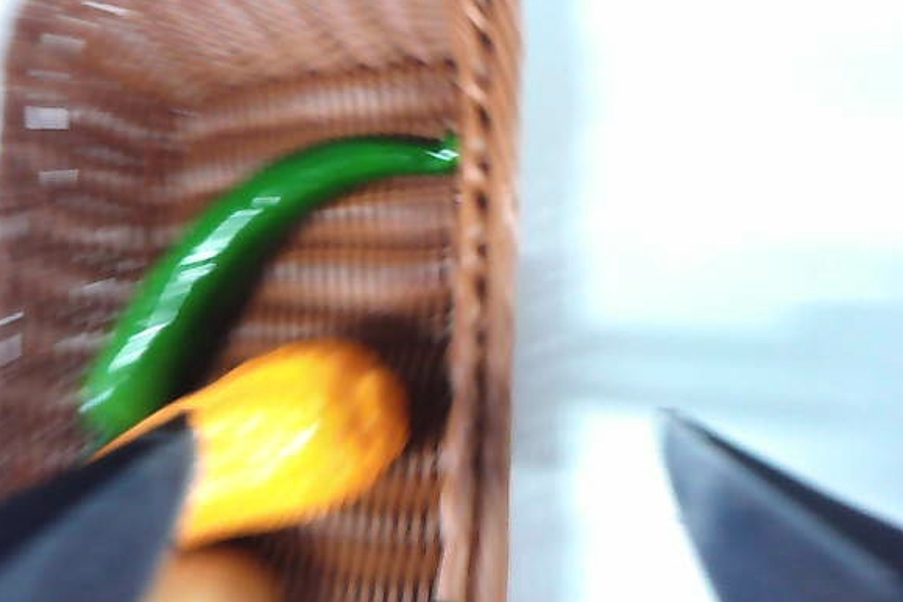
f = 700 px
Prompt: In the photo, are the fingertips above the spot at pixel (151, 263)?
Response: no

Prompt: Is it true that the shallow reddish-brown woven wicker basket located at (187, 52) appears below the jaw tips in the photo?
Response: no

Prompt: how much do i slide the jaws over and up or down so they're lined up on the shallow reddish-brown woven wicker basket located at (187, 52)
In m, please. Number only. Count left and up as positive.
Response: (0.090, 0.060)

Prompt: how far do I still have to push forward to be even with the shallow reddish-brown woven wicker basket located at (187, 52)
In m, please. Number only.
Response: 0.169

